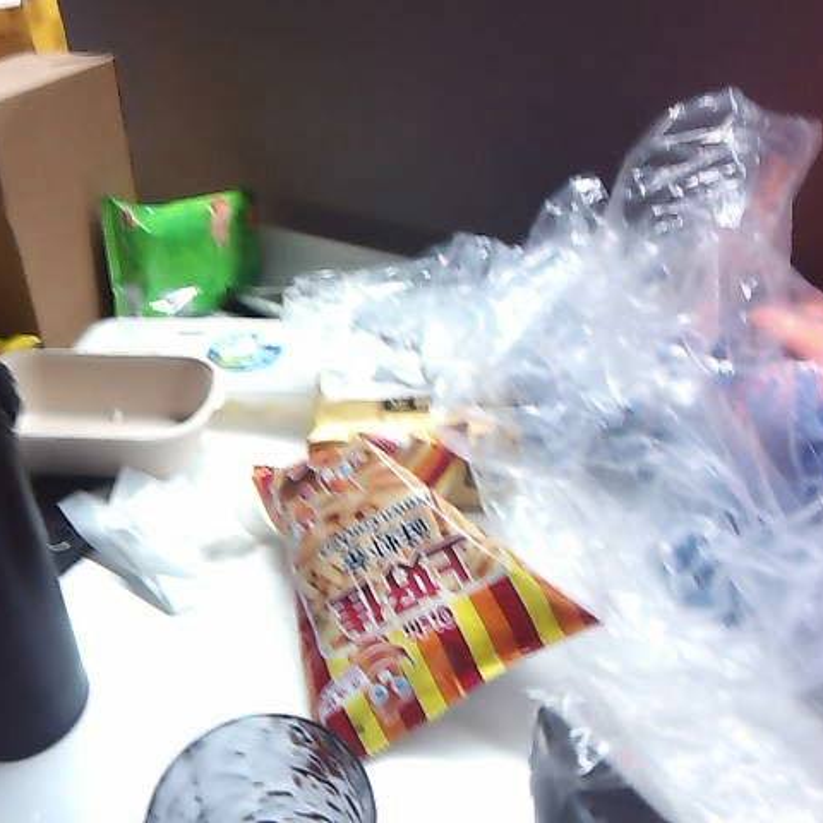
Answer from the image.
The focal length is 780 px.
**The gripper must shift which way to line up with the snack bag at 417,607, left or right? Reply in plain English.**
The lateral correction needed for the snack bag at 417,607 is to the right.

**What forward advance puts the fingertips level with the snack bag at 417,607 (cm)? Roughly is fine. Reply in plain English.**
The forward offset of the snack bag at 417,607 from the gripper's fingertips along the tool axis is 21 cm.

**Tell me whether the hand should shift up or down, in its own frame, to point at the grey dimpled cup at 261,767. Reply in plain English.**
To aim directly at the grey dimpled cup at 261,767, the end effector must shift, in its own frame, down.

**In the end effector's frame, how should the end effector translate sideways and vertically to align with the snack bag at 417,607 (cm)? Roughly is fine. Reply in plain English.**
The sideways and vertical offset from the gripper's axis to the snack bag at 417,607 is 6 cm right and 20 cm down.

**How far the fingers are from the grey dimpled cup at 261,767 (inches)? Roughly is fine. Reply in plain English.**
The gap from the gripper tips to the grey dimpled cup at 261,767 is around 9 in.

